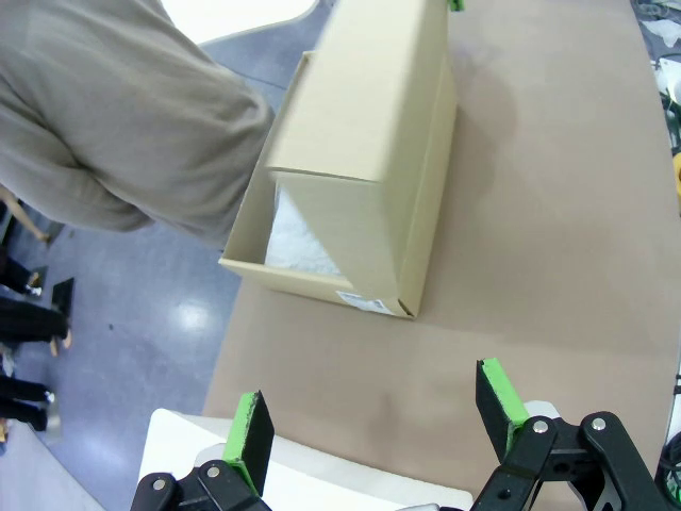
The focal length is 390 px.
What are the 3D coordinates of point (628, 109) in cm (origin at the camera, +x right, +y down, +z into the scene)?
(43.0, -22.8, 43.2)

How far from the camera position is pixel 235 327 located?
540mm

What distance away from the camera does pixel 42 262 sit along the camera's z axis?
264.3 centimetres

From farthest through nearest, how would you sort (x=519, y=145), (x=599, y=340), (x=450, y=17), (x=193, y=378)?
1. (x=193, y=378)
2. (x=450, y=17)
3. (x=519, y=145)
4. (x=599, y=340)

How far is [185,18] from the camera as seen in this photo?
3.257 ft

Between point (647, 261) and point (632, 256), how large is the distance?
0.89 inches

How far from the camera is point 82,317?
2.17 metres

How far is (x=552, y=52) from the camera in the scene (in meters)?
0.51

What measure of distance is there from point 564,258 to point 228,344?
1.528 feet

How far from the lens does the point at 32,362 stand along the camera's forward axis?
7.553 ft

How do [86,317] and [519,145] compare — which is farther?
[86,317]

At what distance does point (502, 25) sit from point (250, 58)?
6.761 feet

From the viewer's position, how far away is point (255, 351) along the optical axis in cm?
51.5

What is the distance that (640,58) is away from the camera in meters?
0.45

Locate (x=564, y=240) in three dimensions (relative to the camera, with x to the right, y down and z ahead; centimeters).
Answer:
(27.3, -2.6, 41.9)

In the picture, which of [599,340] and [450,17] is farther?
[450,17]

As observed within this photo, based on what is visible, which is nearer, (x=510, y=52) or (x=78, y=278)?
(x=510, y=52)

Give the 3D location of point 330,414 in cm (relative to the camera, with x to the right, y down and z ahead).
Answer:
(-1.3, 18.8, 45.1)

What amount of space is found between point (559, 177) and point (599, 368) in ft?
0.81

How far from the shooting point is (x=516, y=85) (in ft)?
1.67

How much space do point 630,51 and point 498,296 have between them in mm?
507

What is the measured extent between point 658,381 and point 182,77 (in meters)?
0.79

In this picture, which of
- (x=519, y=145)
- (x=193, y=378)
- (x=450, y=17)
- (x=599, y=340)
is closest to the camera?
(x=599, y=340)
